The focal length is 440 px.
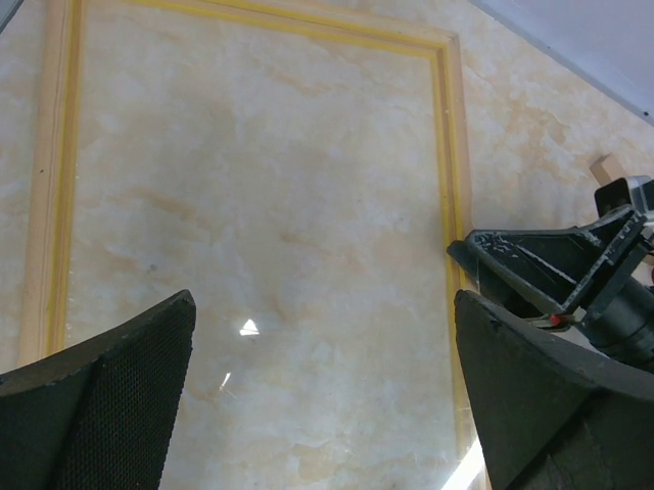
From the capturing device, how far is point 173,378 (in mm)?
125

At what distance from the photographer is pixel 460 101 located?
0.426 m

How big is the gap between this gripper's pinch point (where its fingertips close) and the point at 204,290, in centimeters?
19.3

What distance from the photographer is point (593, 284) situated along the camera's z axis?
0.303m

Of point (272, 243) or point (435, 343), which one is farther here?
point (435, 343)

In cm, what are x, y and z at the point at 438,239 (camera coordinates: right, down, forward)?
(9.9, -0.5, 39.3)

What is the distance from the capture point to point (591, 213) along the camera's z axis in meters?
0.460

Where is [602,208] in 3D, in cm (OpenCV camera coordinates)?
(24.0, -3.2, 38.3)

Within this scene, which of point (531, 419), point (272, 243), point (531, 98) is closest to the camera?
point (531, 419)

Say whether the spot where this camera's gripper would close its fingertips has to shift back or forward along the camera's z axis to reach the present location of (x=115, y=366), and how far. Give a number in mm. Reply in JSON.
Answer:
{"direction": "back", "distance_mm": 58}

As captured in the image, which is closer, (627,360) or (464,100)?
(627,360)

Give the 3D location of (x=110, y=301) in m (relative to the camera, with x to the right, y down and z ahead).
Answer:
(-0.147, 0.039, 0.298)

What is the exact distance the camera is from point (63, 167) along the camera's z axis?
30.2cm

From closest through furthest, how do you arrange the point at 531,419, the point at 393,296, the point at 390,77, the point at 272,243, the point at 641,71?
1. the point at 531,419
2. the point at 272,243
3. the point at 393,296
4. the point at 390,77
5. the point at 641,71

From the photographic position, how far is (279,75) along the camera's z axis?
368mm

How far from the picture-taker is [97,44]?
32.3 centimetres

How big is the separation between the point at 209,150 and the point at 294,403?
20.2 cm

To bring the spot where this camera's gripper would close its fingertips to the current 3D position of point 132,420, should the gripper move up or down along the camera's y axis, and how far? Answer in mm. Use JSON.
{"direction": "down", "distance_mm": 20}

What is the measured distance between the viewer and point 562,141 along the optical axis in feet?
1.521

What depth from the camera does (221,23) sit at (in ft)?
1.176

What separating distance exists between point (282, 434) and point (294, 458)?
2.0 cm

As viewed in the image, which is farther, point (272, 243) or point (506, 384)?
point (272, 243)

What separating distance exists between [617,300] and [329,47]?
30.5 centimetres

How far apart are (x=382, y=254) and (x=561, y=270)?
0.134 m

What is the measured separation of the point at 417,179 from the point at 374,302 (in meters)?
0.119

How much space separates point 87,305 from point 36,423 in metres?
0.255

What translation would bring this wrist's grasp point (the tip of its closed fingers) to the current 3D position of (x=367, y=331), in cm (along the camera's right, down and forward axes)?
(3.3, 5.0, 20.7)
